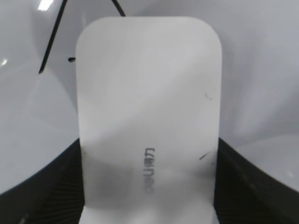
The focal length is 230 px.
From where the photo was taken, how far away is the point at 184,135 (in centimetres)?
9.8

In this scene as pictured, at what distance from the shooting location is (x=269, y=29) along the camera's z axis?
0.129 metres

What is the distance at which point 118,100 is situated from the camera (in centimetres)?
9.6

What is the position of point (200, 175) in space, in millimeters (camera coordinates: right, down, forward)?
(22, 32, 101)

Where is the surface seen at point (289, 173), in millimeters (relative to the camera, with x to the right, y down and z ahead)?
(91, 46, 151)

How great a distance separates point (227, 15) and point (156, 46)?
0.059 metres

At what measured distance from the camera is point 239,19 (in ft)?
0.420

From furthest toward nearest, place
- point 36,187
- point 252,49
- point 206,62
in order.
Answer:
1. point 252,49
2. point 206,62
3. point 36,187

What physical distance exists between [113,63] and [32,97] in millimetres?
83

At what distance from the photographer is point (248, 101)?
14.1 centimetres

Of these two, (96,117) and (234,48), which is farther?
(234,48)

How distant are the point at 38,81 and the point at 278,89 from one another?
147 millimetres

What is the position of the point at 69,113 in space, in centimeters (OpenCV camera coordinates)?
(-5.3, 0.6, 15.0)

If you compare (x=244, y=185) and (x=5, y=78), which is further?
(x=5, y=78)

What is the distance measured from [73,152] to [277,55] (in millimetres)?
121

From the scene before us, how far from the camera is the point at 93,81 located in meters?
0.095

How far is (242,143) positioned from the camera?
148mm

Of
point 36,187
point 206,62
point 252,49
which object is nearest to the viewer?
point 36,187

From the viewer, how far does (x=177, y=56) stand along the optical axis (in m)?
0.093

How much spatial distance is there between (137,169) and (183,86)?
0.135ft

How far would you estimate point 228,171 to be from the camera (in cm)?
8.9

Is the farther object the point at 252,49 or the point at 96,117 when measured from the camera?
the point at 252,49
